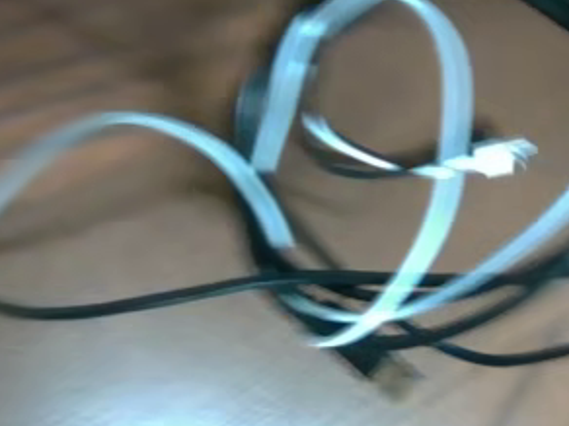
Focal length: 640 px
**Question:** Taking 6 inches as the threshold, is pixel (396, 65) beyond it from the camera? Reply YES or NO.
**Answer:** YES

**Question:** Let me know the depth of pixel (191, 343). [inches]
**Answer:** 10.6 inches

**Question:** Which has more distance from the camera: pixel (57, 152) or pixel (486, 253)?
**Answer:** Pixel (486, 253)

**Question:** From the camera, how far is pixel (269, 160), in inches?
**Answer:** 11.2 inches

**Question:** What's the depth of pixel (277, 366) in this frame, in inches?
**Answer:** 11.0 inches

